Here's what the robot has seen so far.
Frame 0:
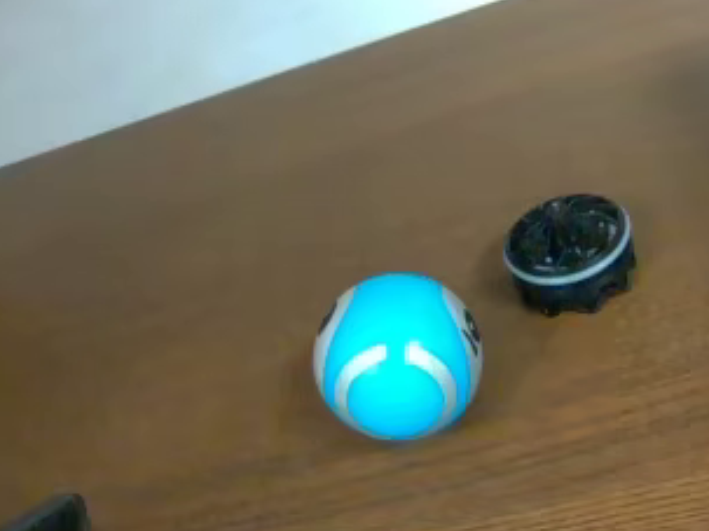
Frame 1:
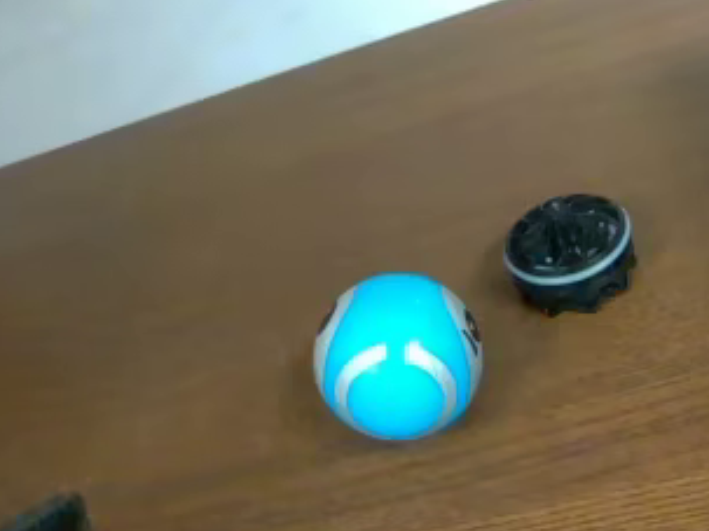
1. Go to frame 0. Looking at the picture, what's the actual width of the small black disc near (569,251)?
5.2 cm
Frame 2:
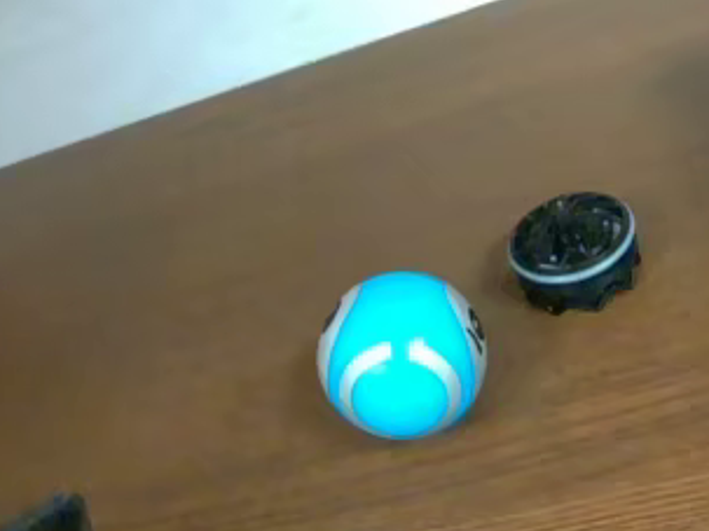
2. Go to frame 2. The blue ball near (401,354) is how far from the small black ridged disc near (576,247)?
9.2 cm
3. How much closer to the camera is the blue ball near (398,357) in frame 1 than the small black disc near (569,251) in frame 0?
5.4 cm
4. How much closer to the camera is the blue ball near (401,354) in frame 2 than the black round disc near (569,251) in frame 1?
5.4 cm
